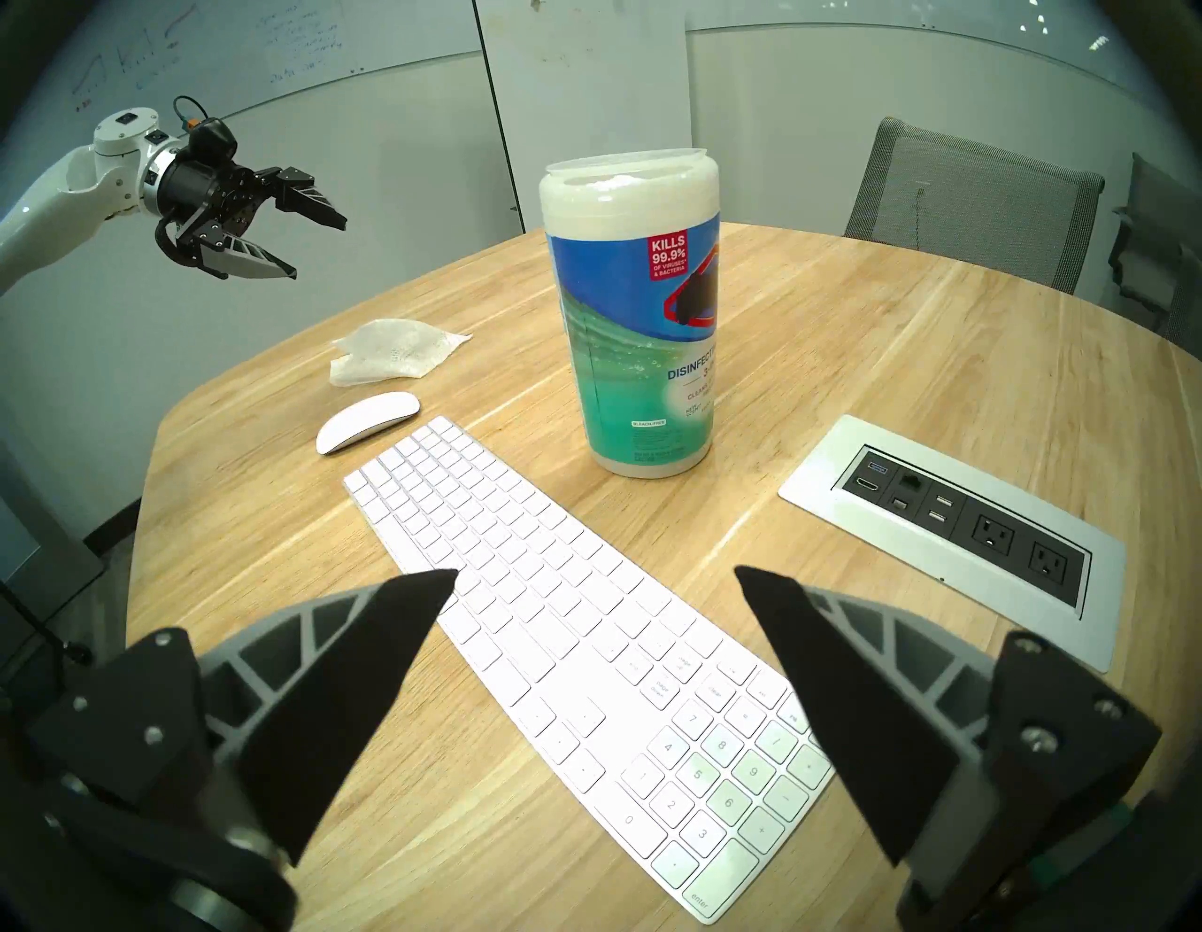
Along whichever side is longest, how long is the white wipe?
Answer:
Approximately 155 mm
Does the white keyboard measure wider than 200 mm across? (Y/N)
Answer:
N
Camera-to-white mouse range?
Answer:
Approximately 462 mm
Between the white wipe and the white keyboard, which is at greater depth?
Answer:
The white wipe
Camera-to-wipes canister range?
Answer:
Approximately 230 mm
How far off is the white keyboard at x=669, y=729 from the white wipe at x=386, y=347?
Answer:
Approximately 538 mm
